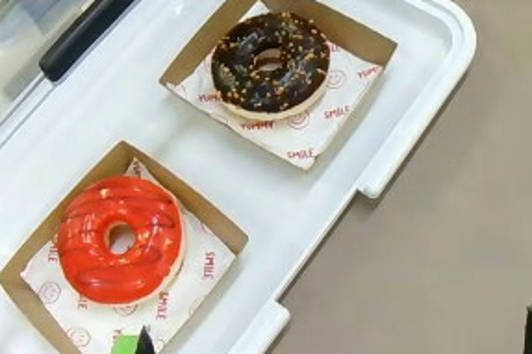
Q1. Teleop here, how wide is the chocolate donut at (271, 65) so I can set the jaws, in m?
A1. approx. 0.091 m

